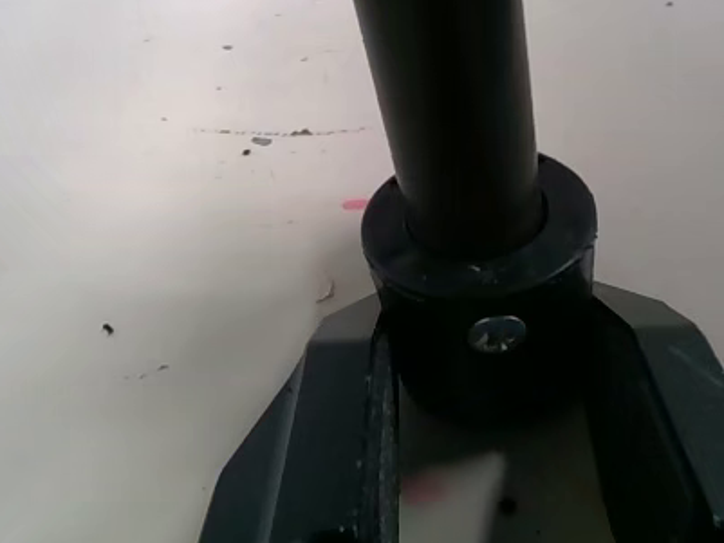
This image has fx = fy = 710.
pixel (215, 143) to pixel (387, 100) straight line (mm): 79
pixel (287, 262) → pixel (154, 441) length (mm): 35
measured distance pixel (515, 469) to pixel (49, 356) (mm): 73
more distant of pixel (215, 143) / pixel (515, 469): pixel (215, 143)
